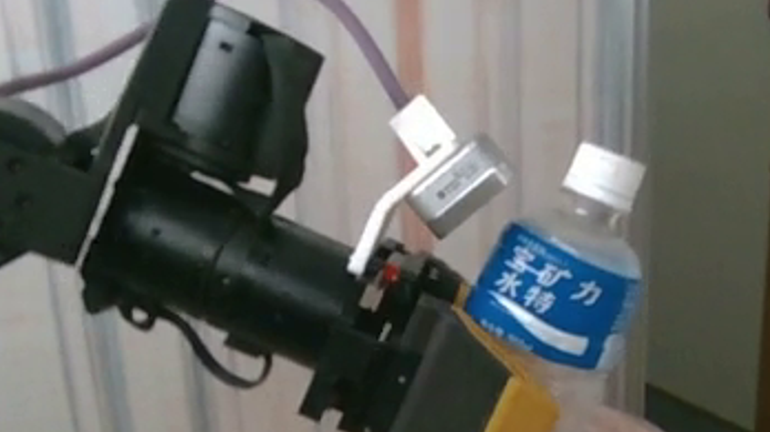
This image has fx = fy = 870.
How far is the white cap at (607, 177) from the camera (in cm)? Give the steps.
Real size ≈ 3.0 cm
Endpoints: (572, 164), (638, 189)
Size in pixels = √((638 − 572)² + (189 − 164)²) = 71 px
Depth = focal length × real size ÷ size in pixels = 870 × 3.0 ÷ 71 = 36.8 cm
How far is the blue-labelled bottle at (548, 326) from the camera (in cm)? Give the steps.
Real size ≈ 7.1 cm
Endpoints: (472, 290), (620, 360)
Size in pixels = √((620 − 472)² + (360 − 290)²) = 164 px
Depth = focal length × real size ÷ size in pixels = 870 × 7.1 ÷ 164 = 37.7 cm
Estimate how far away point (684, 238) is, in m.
2.989
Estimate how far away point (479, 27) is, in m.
0.834
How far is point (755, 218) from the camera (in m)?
2.684
